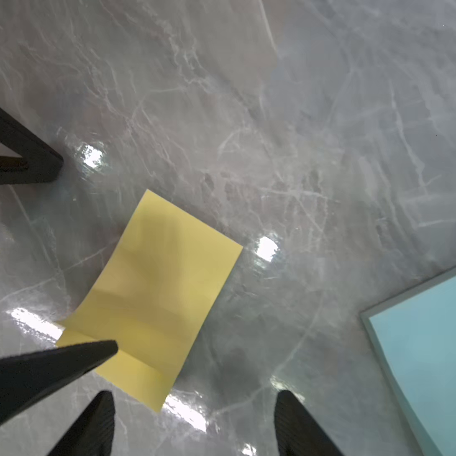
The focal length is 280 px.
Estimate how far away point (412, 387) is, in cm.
12.4
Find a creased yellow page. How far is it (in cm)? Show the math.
Pixel: (146, 306)
Opposite edges: (103, 270), (199, 329)
Size in the image = sqrt((199 - 103)**2 + (329 - 270)**2) = 113 px
True size ~ 5.1 cm
Distance = focal length * true size / size in the image = 280 * 5.1 / 113 = 12.6 cm
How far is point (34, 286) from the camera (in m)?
0.142
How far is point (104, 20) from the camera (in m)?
0.143
